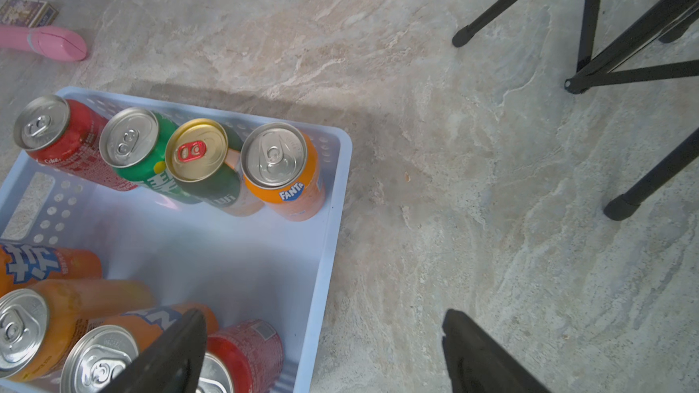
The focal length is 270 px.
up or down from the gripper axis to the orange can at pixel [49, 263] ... down
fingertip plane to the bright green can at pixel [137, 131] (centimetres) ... 16
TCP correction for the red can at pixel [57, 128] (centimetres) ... left by 25; up by 1
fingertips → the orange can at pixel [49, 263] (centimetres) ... 32
